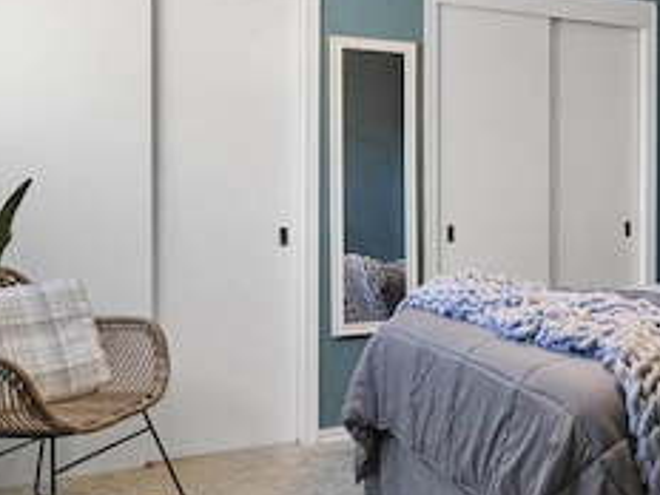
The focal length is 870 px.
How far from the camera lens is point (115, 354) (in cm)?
353

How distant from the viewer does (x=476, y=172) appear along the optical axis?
170 inches

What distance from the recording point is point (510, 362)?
2197 mm

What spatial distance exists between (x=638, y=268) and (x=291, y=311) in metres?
1.95

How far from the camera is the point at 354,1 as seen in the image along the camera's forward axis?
13.3ft

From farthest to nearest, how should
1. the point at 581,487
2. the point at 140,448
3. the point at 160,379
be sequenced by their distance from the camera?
the point at 140,448 > the point at 160,379 > the point at 581,487

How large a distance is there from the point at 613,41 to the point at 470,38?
91cm

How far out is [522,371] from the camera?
212cm

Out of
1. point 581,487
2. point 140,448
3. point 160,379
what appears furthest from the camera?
point 140,448

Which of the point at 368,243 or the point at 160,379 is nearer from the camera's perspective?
the point at 160,379

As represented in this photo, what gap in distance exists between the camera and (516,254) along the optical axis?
4.41 meters

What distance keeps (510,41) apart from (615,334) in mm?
2610

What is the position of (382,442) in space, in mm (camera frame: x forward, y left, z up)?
(3141, -203, -684)

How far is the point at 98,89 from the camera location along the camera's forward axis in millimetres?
3818

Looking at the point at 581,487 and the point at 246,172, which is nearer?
the point at 581,487

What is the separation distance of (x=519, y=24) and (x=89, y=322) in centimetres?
244

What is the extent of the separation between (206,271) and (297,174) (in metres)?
0.58

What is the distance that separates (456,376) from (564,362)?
42 cm

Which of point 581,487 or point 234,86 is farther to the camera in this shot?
point 234,86

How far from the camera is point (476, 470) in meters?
2.22

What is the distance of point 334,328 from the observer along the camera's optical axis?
413 centimetres

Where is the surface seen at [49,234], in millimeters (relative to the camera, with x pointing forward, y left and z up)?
(3796, 1049, 60)

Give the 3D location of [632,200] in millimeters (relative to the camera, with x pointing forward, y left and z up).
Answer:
(4665, -1706, 261)
